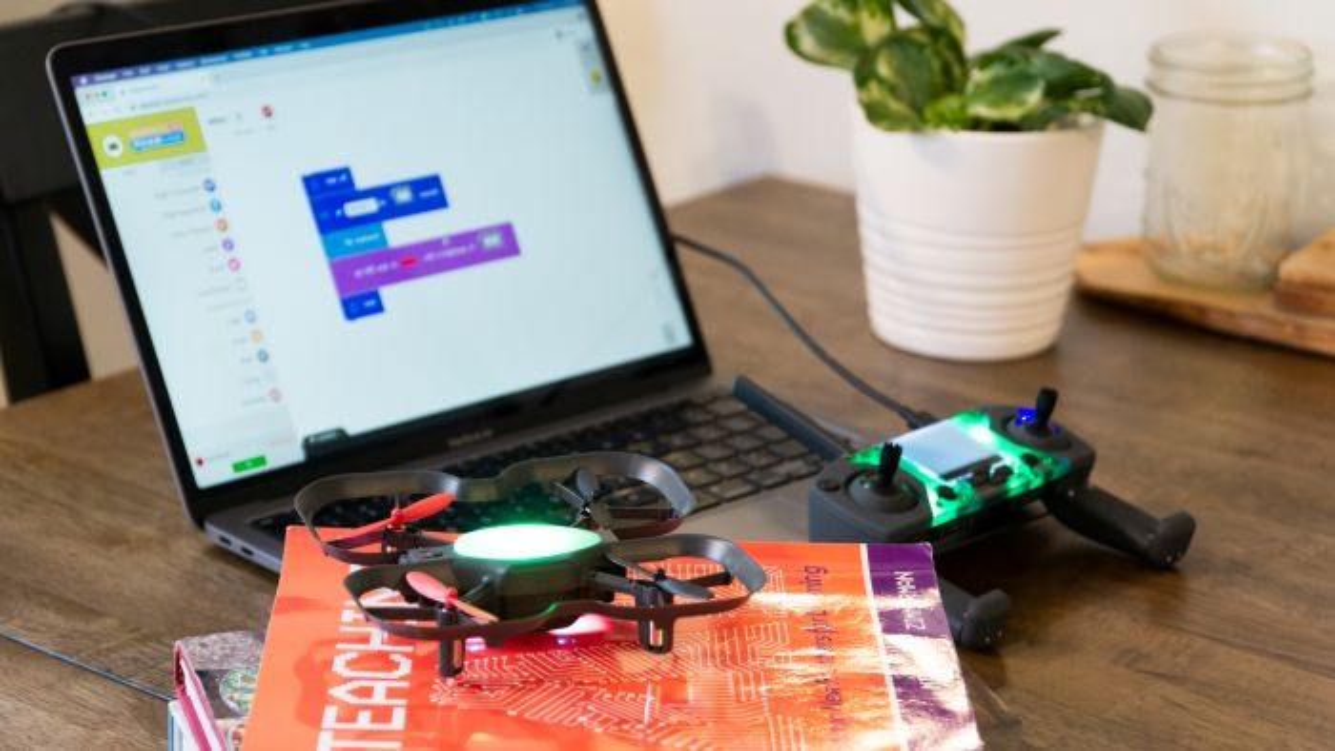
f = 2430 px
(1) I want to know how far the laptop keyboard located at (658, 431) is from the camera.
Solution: The depth of the laptop keyboard located at (658, 431) is 1106 mm.
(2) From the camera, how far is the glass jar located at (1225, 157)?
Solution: Seen from the camera, the glass jar located at (1225, 157) lies at a depth of 1240 mm.
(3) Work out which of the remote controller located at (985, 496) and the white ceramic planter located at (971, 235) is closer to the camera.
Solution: The nearer to the camera, of the remote controller located at (985, 496) and the white ceramic planter located at (971, 235), is the remote controller.
